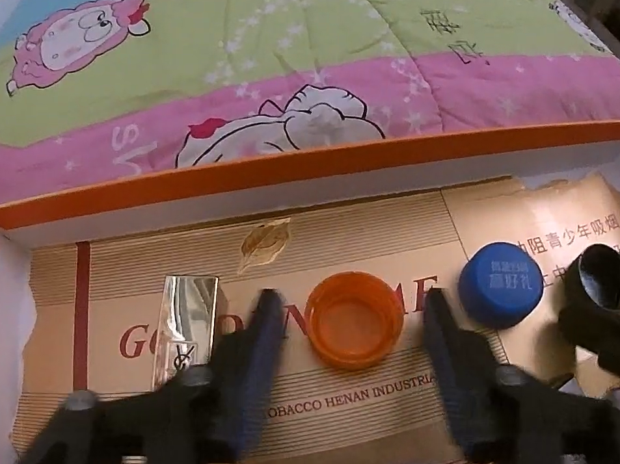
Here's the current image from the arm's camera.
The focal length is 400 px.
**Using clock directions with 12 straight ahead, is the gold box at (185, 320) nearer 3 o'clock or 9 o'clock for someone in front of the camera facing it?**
3 o'clock

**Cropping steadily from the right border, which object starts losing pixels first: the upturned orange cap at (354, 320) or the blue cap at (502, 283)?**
the blue cap

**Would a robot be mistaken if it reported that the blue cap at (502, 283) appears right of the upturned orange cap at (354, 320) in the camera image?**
no

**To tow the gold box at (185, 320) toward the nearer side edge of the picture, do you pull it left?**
yes

